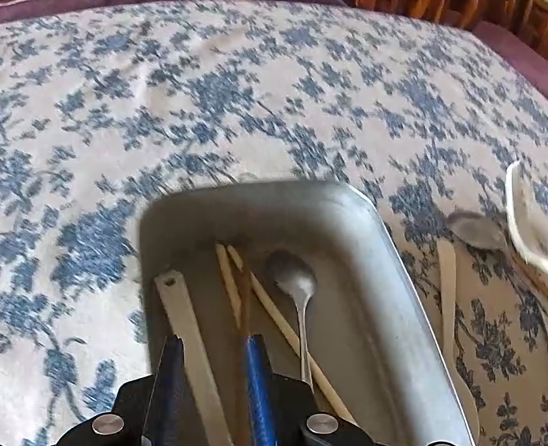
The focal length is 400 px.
Depth to the spot at column 80, row 285, please. Use centimeters. 21.1 centimetres.
Say whether the spot at column 188, row 75 sits closer to the lens than the spot at column 347, row 62 does. Write 1 for yes and 0 for no. 1
The spot at column 305, row 69 — depth, in centimeters? 42.3 centimetres.
